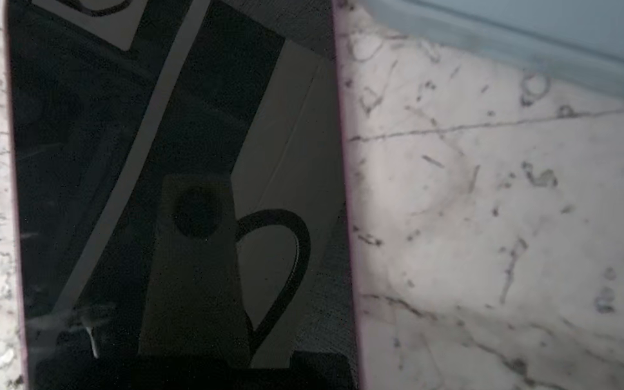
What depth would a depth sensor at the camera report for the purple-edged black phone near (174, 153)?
3.5 inches
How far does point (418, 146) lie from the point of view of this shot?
4.2 inches
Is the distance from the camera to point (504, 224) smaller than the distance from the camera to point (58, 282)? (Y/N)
N
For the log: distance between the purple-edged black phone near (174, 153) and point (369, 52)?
2.0 inches
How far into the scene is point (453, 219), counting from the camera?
4.2 inches
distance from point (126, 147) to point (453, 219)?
2.9 inches
